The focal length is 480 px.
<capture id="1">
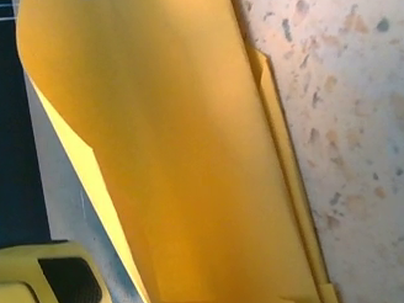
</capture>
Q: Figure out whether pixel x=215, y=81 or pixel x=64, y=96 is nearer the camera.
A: pixel x=215, y=81
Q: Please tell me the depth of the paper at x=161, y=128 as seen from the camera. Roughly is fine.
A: about 108mm
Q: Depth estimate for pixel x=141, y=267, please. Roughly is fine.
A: about 107mm
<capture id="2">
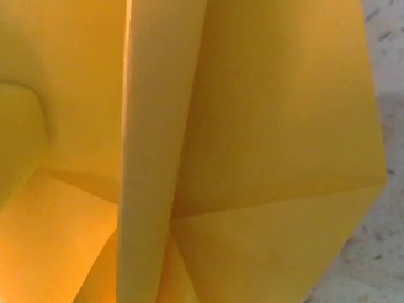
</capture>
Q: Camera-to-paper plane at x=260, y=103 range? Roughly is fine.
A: about 91mm
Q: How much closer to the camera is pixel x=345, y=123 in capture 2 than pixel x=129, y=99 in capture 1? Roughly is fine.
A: 26mm
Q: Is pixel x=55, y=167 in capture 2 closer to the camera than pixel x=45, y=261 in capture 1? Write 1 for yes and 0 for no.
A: 1
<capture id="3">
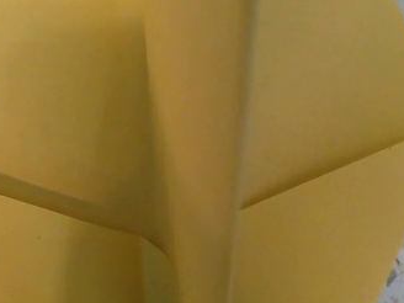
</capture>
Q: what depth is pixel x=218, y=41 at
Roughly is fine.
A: about 87mm
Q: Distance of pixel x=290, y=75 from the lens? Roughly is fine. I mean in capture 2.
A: about 91mm
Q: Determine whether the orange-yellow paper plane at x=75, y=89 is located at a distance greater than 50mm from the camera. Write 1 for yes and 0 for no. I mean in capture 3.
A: 1
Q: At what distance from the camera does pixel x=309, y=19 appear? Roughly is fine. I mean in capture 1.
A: about 70mm
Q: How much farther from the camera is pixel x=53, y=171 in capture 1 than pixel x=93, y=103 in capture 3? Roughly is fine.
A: 360mm
